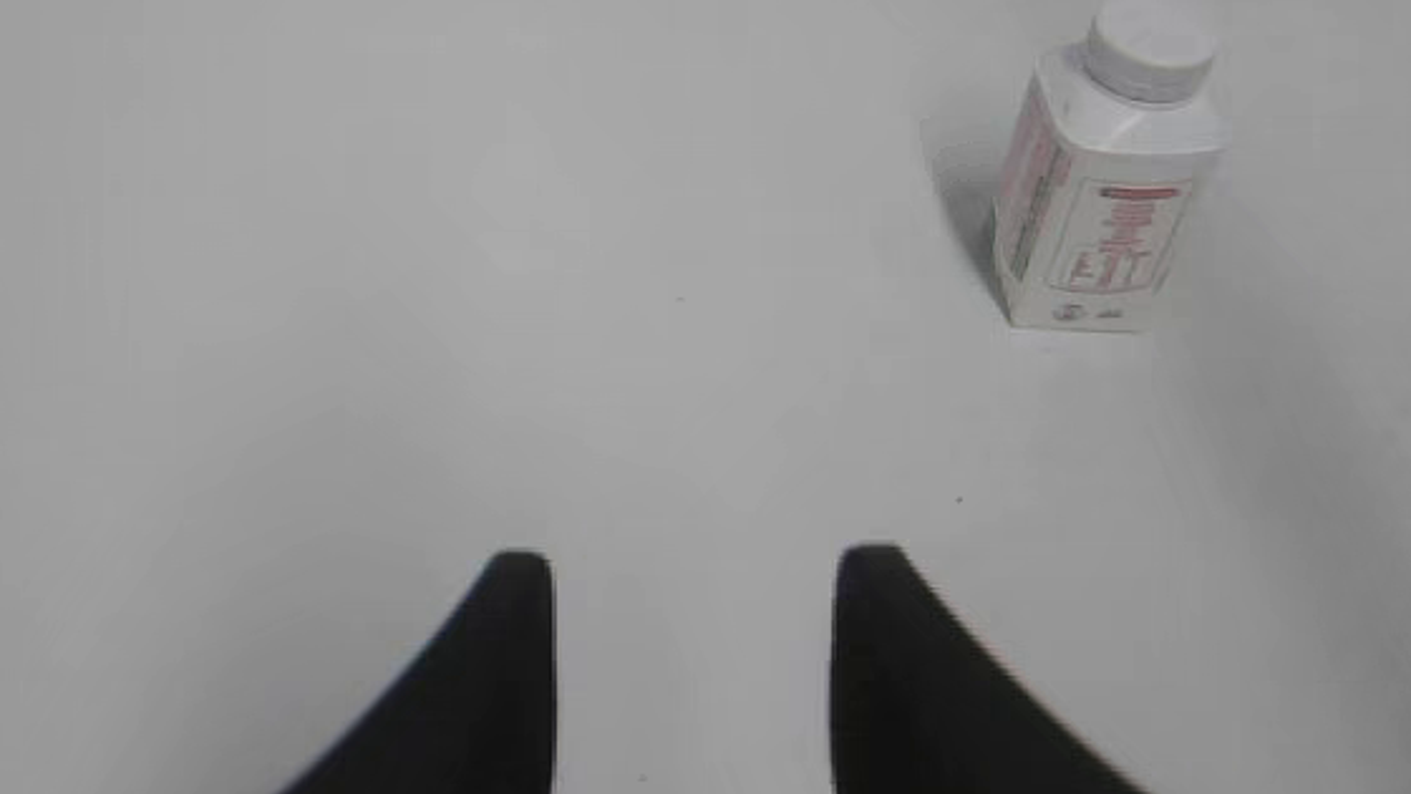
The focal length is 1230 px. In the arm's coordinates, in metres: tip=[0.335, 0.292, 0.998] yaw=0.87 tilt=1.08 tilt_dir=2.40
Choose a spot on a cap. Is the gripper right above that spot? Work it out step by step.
Cap: pixel (1150, 46)
Where the gripper would land: below the image
Offset right in the image ≈ 0.143 m
Offset up in the image ≈ 0.236 m
Image right, in the arm's axes = (cos(yaw), sin(yaw)) = (cos(0.87), sin(0.87)) = (0.645, 0.764)
Image up, in the arm's axes = (-sin(yaw), cos(yaw)) = (-0.764, 0.645)
Move = offset right × image right + offset up × image up = 0.143 × (0.645, 0.764) + 0.236 × (-0.764, 0.645) = (-0.088, 0.261) m
Goal = tip + move = (0.335, 0.292) + (-0.088, 0.261) = (0.247, 0.553) m
Length of the move = √((-0.088)² + 0.261²) = 0.275 m
Lined up (within 0.02 m)? 0.275 ≥ 0.02, so no
